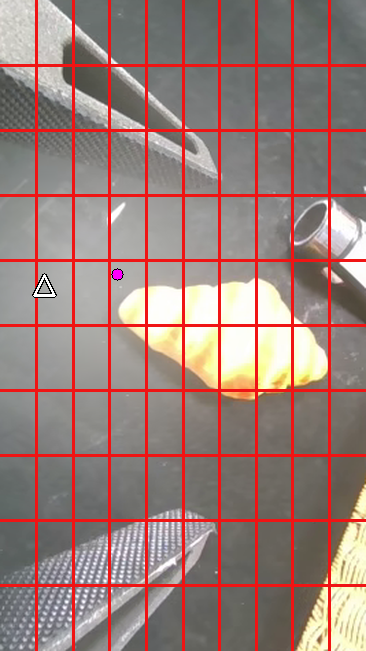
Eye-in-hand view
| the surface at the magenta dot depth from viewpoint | 31.9 centimeters |
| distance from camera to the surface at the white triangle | 30.2 centimeters |
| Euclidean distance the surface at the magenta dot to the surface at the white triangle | 5.1 centimeters |
